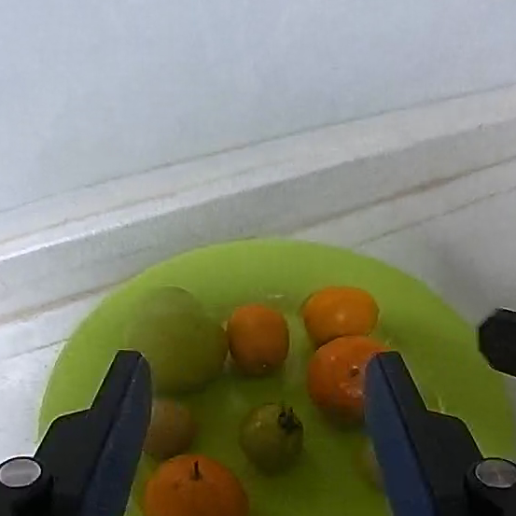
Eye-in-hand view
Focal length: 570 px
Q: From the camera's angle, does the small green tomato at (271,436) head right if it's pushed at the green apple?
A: No.
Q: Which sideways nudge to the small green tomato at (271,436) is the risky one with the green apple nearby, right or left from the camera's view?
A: Left.
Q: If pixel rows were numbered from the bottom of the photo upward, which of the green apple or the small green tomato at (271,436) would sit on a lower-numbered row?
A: The small green tomato.
